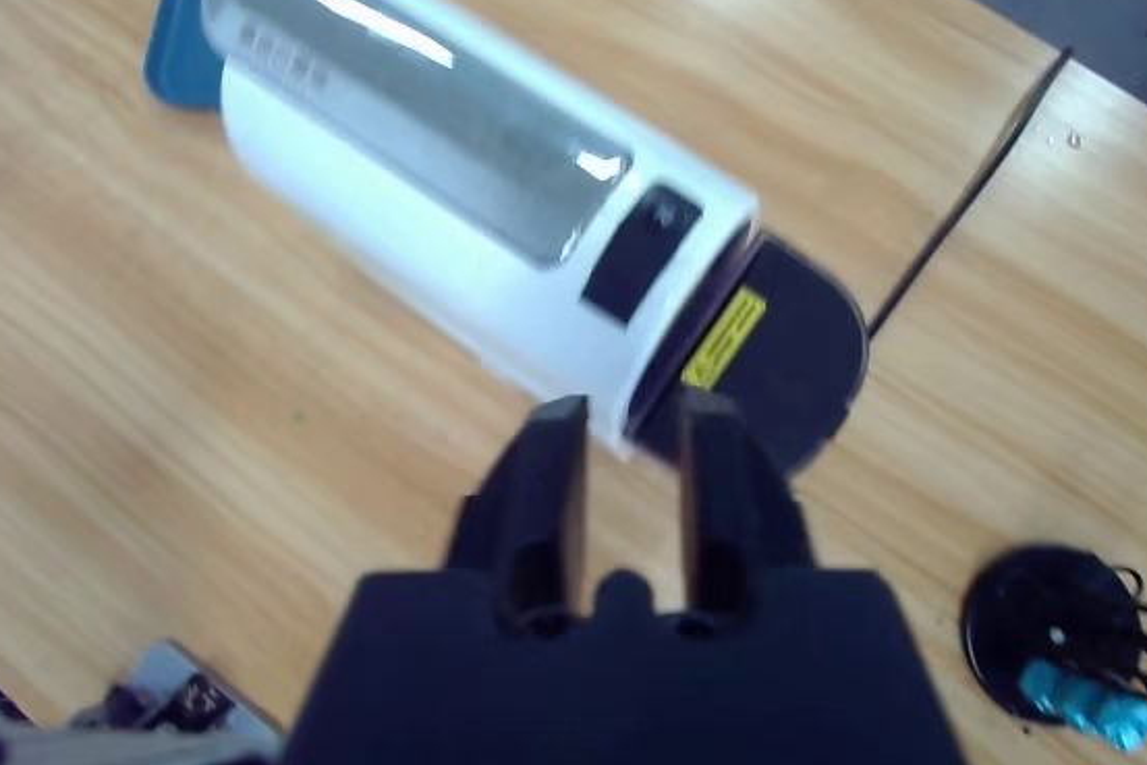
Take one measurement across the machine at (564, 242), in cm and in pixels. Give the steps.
Physical size ≈ 28.2 cm
Opposite edges: (204, 9), (841, 422)
Apparent size = sqrt((841 - 204)^2 + (422 - 9)^2) = 759 px
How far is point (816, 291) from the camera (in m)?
0.251
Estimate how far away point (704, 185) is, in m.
0.209
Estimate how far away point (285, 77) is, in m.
0.216
